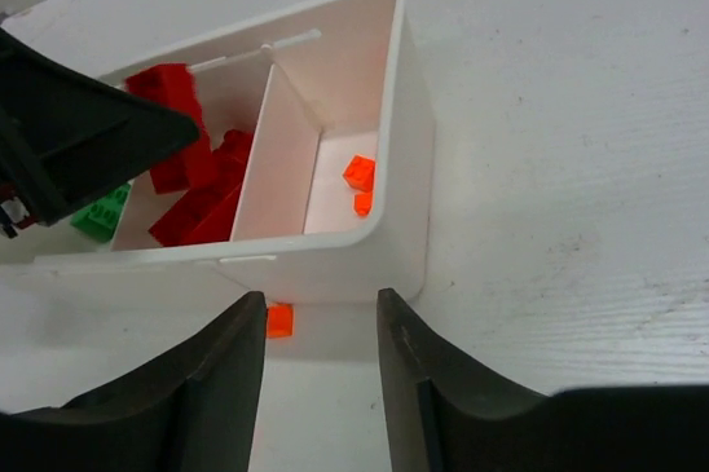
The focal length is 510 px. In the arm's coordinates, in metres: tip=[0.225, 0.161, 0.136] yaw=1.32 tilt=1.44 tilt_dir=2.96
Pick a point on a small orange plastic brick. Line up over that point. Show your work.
Small orange plastic brick: pixel (357, 173)
Going straight down, the gripper lands at: (443, 393)
Error right in the image ~ -0.029 m
Error up in the image ~ 0.122 m
Image right, in the arm's axes = (cos(yaw), sin(yaw)) = (cos(1.32), sin(1.32)) = (0.248, 0.969)
Image up, in the arm's axes = (-sin(yaw), cos(yaw)) = (-0.969, 0.248)
Move = error right * image right + error up * image up = -0.029 * (0.248, 0.969) + 0.122 * (-0.969, 0.248) = (-0.125, 0.002) m
Target = tip + move = (0.225, 0.161) + (-0.125, 0.002) = (0.100, 0.163) m
Distance to move = sqrt((-0.125)**2 + 0.002**2) = 0.125 m
Lined up before moving (within 0.02 m)? 0.125 >= 0.02, so no
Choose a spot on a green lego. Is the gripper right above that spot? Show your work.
Green lego: pixel (98, 219)
Going straight down, the gripper lands at: (443, 393)
Error right in the image ~ -0.225 m
Error up in the image ~ 0.140 m
Image right, in the arm's axes = (cos(yaw), sin(yaw)) = (cos(1.32), sin(1.32)) = (0.248, 0.969)
Image up, in the arm's axes = (-sin(yaw), cos(yaw)) = (-0.969, 0.248)
Move = error right * image right + error up * image up = -0.225 * (0.248, 0.969) + 0.140 * (-0.969, 0.248) = (-0.191, -0.183) m
Target = tip + move = (0.225, 0.161) + (-0.191, -0.183) = (0.034, -0.022) m
Distance to move = sqrt((-0.191)**2 + (-0.183)**2) = 0.265 m
Lined up (within 0.02 m)? 0.265 >= 0.02, so no
